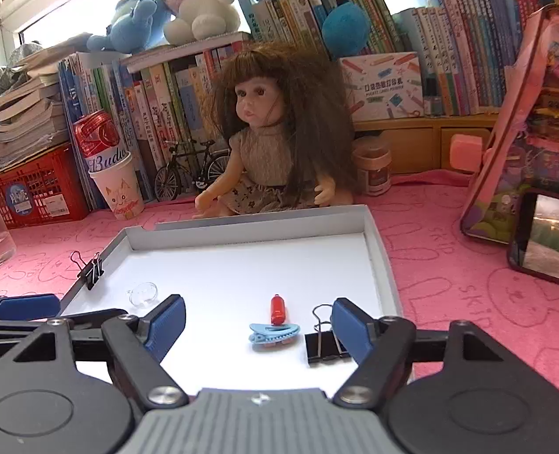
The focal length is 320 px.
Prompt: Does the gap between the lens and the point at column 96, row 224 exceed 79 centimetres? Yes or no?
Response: no

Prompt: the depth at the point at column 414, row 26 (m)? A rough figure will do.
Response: 0.38

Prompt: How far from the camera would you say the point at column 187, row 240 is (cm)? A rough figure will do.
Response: 38

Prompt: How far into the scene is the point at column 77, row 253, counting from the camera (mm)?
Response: 422

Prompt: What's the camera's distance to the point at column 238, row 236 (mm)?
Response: 374

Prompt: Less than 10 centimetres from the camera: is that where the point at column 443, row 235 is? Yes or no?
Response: no

